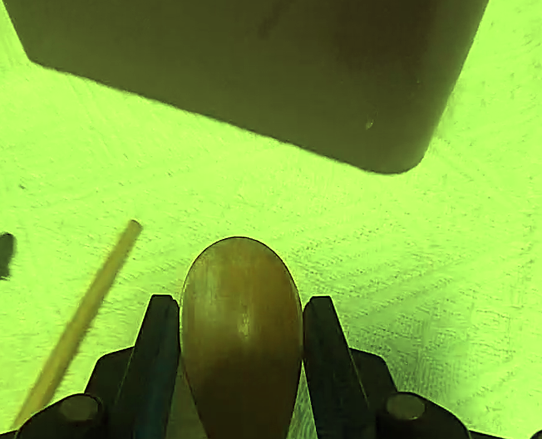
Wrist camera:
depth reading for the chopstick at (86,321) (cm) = 14.4
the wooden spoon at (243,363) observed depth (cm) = 11.4
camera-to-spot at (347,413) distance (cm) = 8.3
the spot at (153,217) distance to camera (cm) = 16.4
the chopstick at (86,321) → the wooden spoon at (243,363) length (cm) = 5.8
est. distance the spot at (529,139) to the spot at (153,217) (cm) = 14.5
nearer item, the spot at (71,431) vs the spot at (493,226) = spot at (71,431)
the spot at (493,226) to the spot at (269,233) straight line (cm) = 7.6
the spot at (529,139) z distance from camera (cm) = 18.2
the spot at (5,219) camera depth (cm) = 16.2
